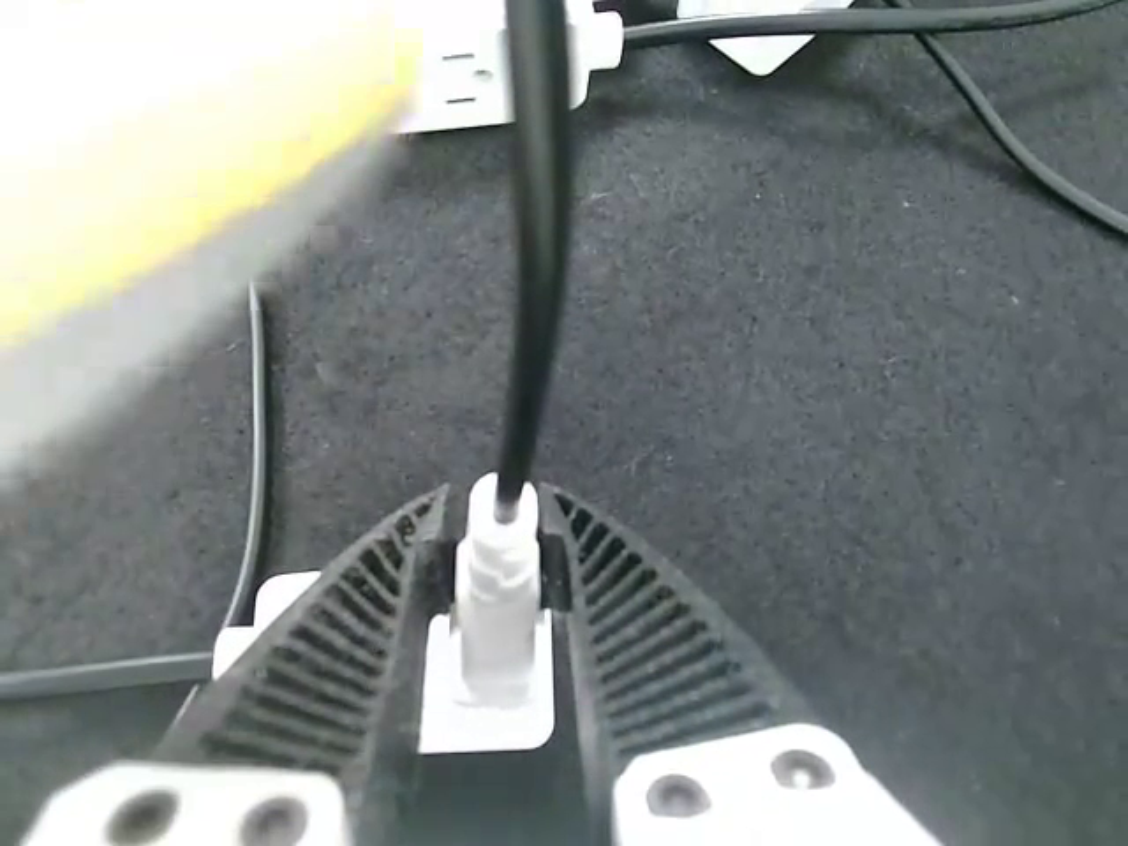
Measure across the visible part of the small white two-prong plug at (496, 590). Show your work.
True size ≈ 1.2 cm
Opposite edges: (455, 588), (540, 594)
Size in pixels = √((540 - 455)² + (594 - 588)²) = 85 px
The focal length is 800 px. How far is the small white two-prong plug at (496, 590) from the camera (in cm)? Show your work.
Distance from the camera = focal length × true size / size in pixels = 800 × 1.2 / 85 = 11.3 cm
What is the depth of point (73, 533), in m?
0.15
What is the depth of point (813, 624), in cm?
15.3
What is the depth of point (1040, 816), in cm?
14.5
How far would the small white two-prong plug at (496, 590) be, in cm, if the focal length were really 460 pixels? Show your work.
Distance from the camera = focal length × true size / size in pixels = 460 × 1.2 / 85 = 6.5 cm
